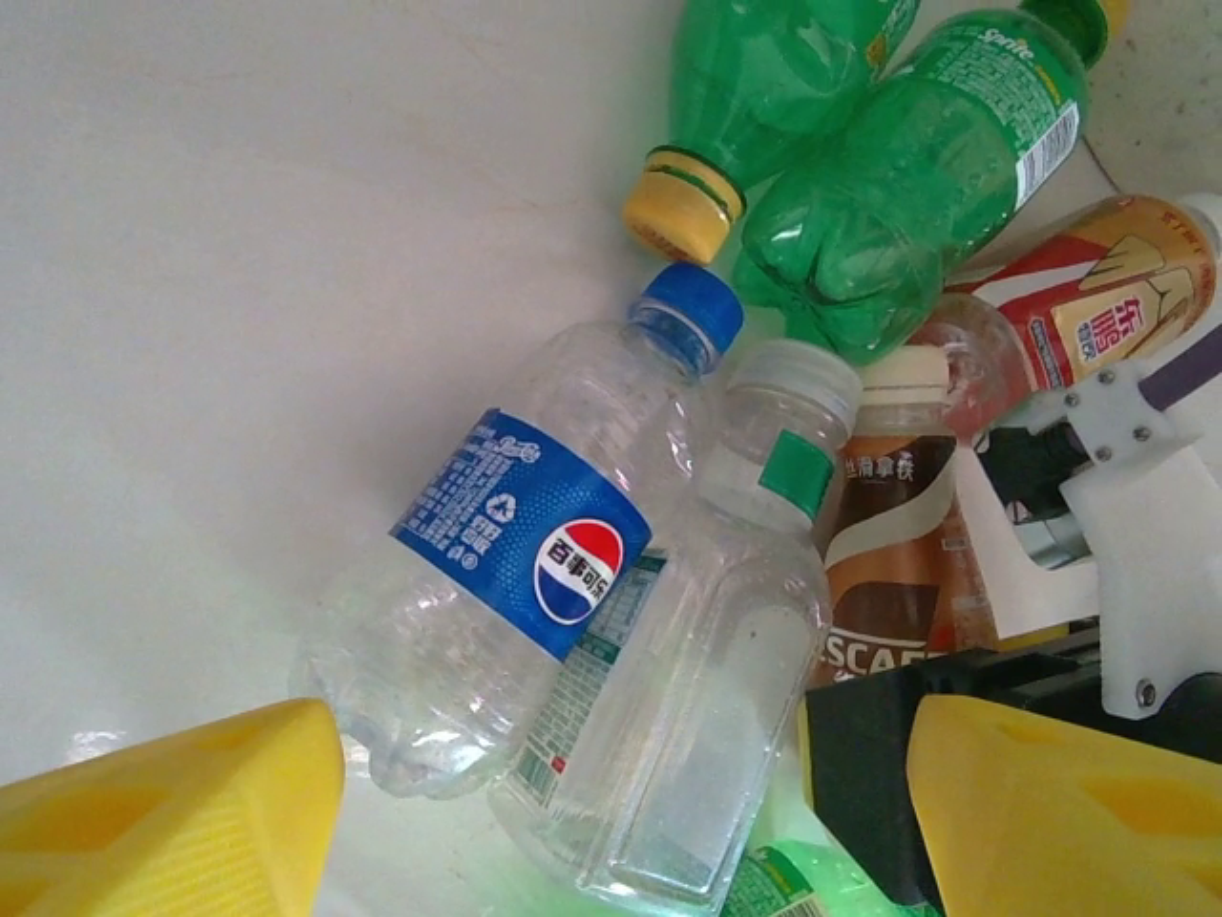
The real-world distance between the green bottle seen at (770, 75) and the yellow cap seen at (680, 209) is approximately 4.2 centimetres.
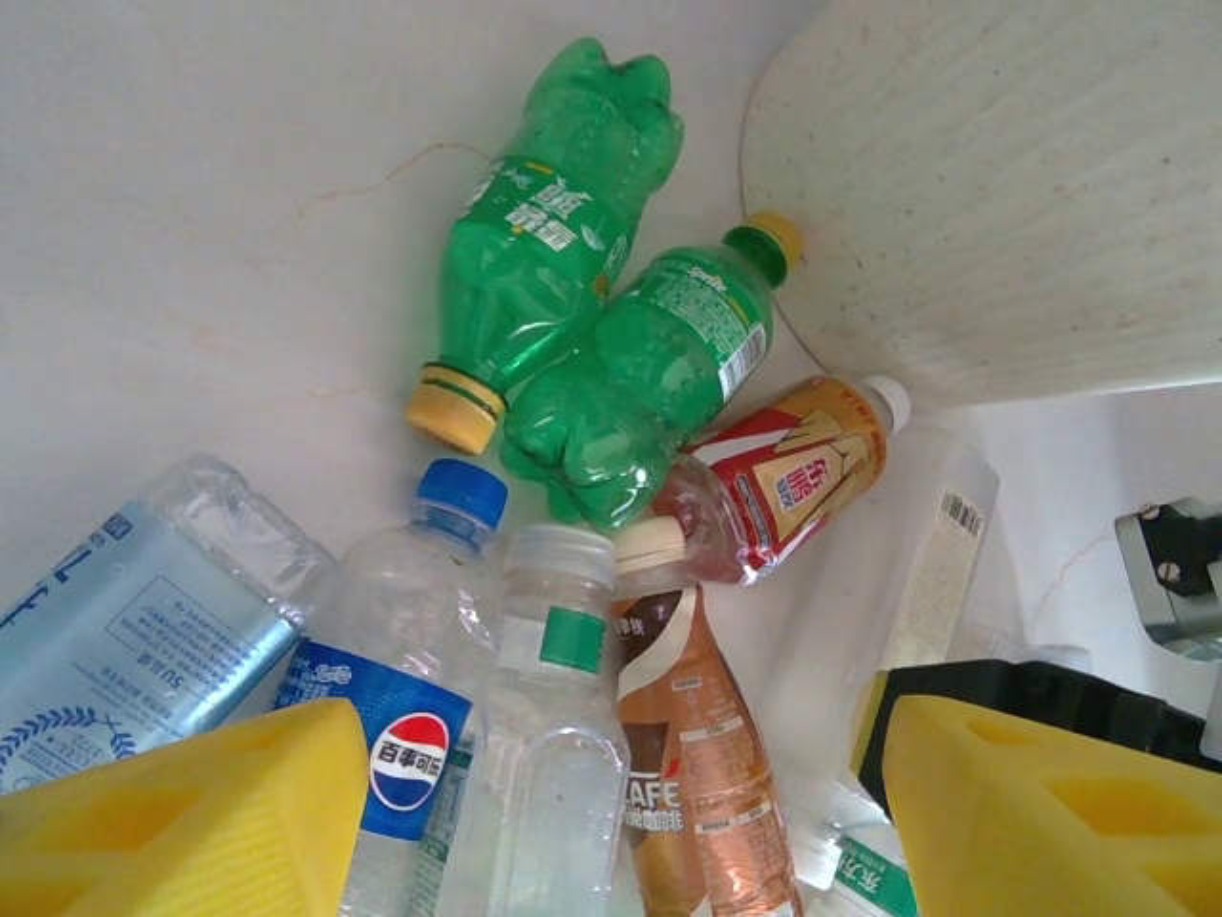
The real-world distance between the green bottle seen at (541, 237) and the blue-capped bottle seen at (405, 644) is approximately 13.6 centimetres.
